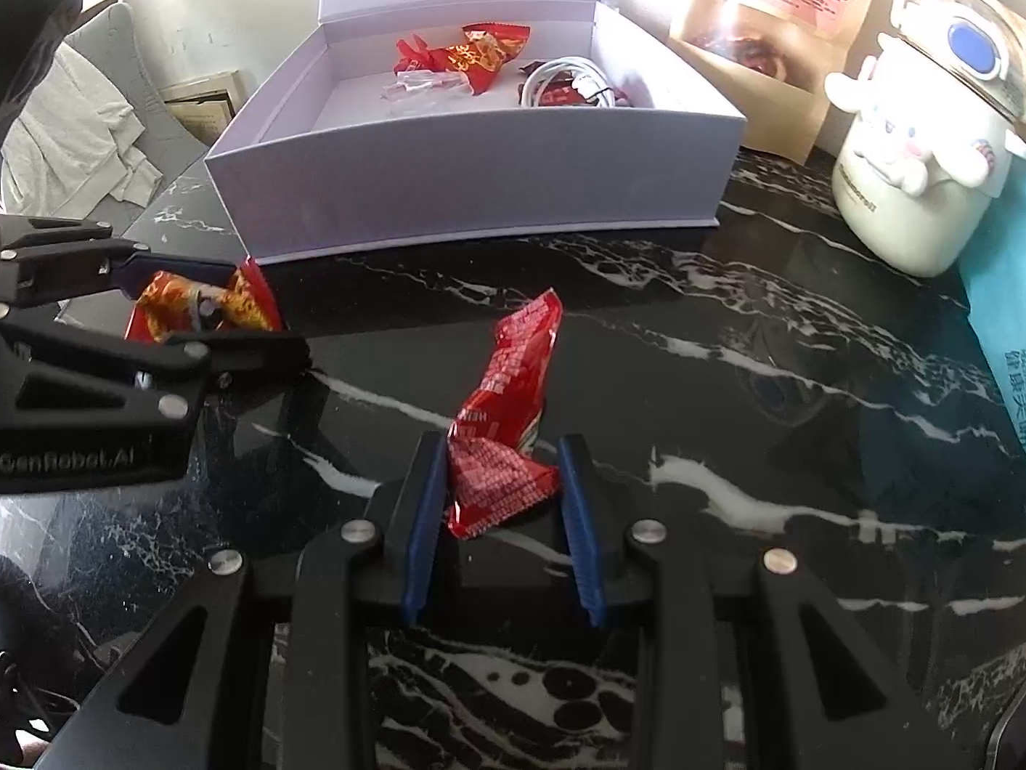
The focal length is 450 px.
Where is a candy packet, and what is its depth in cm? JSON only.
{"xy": [496, 483], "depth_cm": 10.9}
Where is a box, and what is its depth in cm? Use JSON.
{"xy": [508, 174], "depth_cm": 16.5}
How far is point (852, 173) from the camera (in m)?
0.173
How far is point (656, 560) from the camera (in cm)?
6.7
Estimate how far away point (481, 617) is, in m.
0.102
